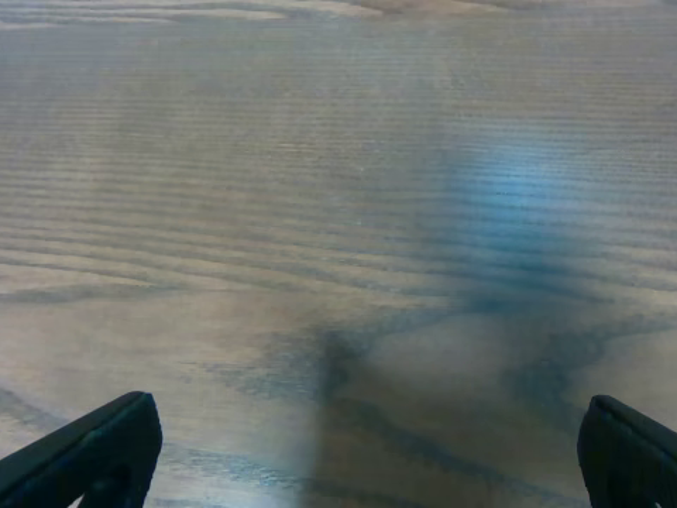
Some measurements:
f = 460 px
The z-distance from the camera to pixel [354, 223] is 21.5 centimetres.
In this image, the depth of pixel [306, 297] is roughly 20.2 centimetres.
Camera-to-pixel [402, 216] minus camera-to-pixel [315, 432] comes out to 3.5 centimetres.
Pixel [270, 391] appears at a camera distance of 18.7 centimetres.
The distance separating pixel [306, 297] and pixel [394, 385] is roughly 5.4 centimetres.
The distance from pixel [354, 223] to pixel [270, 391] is 8.3 centimetres.
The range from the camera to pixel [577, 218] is 19.9 centimetres.
